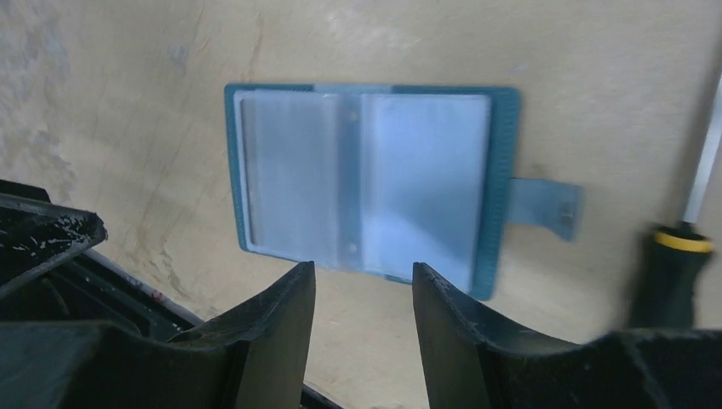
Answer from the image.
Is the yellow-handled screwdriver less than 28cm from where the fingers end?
yes
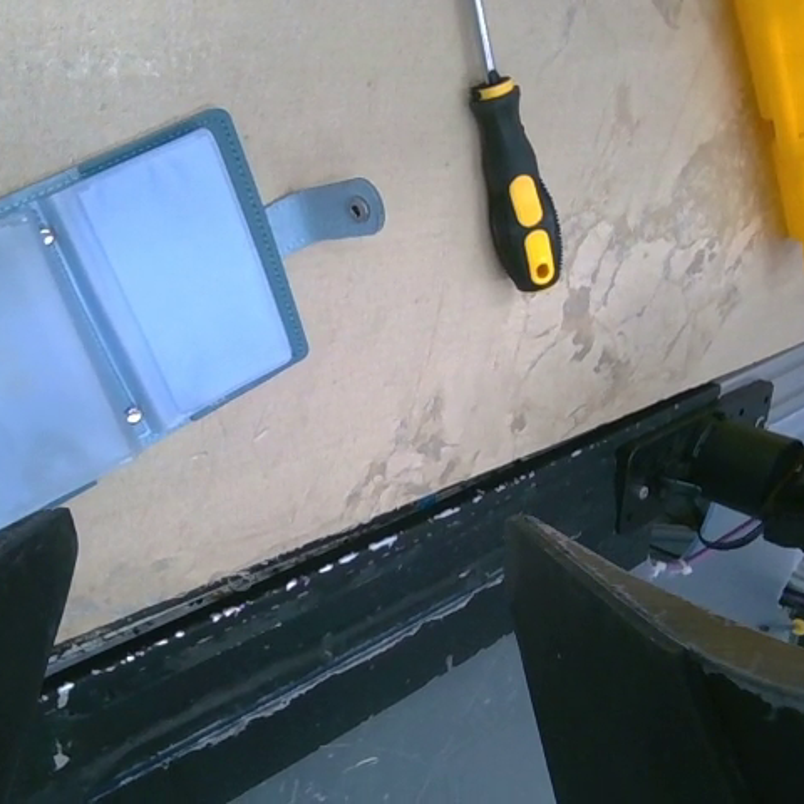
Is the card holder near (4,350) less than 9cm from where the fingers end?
no
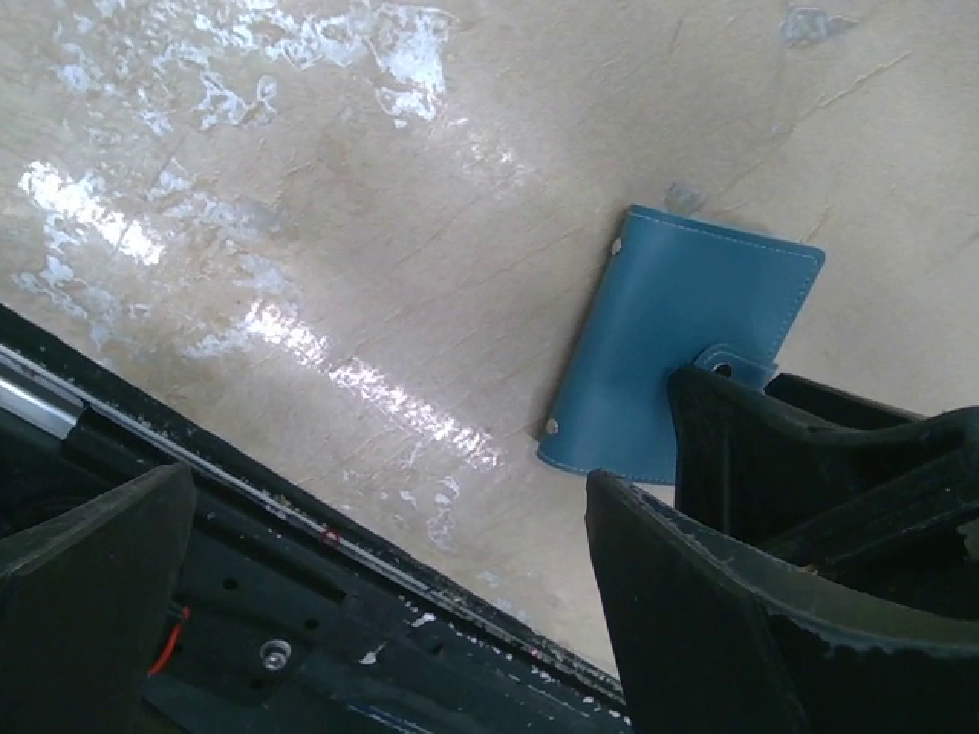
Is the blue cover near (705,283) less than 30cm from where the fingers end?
yes
